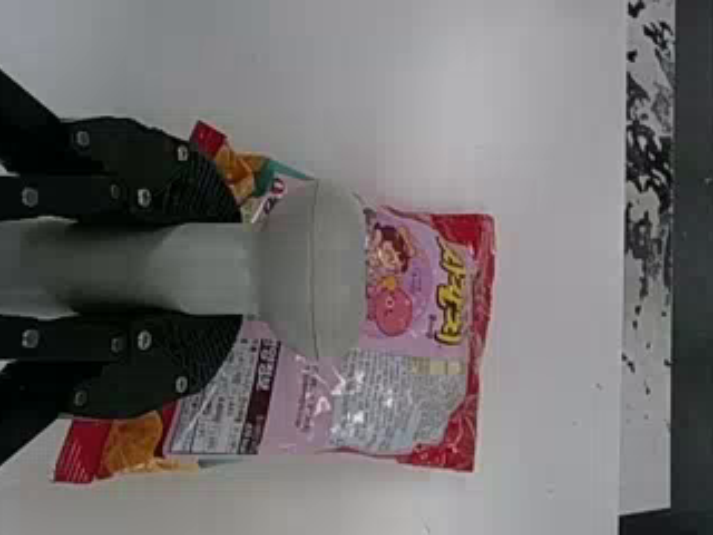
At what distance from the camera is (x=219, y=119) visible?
0.963 ft

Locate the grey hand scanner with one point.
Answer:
(313, 275)

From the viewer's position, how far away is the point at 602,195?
17.69 inches

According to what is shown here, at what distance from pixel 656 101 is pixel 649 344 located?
0.940 m

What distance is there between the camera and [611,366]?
436mm

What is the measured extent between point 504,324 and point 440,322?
11.6cm

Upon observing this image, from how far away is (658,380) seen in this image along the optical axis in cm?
166.0

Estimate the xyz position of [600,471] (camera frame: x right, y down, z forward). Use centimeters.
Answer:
(22.0, 18.4, 41.9)

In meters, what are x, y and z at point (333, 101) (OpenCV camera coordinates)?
(-0.015, -0.113, 0.329)

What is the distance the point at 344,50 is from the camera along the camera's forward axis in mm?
335

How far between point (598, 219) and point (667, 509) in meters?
1.725

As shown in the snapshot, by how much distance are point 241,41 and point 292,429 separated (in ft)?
0.760

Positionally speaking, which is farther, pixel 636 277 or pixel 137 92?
pixel 636 277

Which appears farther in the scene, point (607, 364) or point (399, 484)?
point (607, 364)

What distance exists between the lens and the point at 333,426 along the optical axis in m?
0.247

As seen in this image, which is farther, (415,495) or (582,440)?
(582,440)

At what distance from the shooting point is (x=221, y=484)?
28.0 cm

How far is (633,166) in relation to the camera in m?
1.692
